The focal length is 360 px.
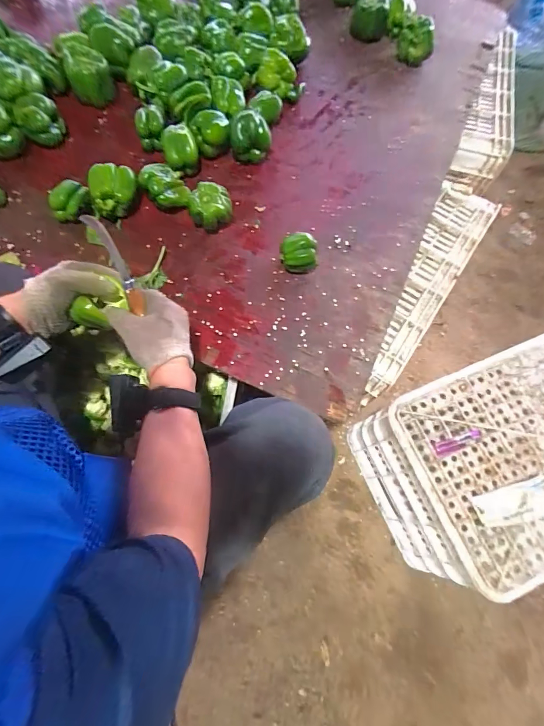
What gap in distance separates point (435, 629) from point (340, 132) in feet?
3.517

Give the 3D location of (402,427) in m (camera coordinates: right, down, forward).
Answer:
(0.229, 0.113, 0.627)

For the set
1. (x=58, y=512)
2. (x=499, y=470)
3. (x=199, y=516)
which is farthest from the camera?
(x=499, y=470)

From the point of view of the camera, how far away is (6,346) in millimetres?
443

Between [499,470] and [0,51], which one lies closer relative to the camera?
[499,470]

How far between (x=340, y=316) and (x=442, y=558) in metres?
0.463

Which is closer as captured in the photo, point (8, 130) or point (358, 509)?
point (8, 130)

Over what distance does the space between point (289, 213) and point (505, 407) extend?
53.5 cm

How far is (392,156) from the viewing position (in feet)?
2.459

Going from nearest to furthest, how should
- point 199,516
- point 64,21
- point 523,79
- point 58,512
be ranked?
point 58,512 < point 199,516 < point 64,21 < point 523,79

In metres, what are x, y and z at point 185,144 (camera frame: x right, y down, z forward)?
(-0.160, -0.403, 0.659)

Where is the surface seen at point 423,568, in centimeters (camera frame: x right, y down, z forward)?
(31.6, 42.8, 74.4)

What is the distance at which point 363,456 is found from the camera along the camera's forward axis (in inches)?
33.17

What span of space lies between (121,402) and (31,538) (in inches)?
8.47

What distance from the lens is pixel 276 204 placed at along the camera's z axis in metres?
0.682

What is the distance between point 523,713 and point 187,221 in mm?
1155

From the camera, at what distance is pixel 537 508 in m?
0.580

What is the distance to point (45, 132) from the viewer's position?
0.662m

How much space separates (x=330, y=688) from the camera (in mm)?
714

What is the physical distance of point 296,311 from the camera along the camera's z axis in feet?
2.013

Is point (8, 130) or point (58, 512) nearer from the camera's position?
point (58, 512)

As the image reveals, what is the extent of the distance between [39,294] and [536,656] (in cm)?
113.4

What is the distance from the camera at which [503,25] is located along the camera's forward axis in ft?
2.998
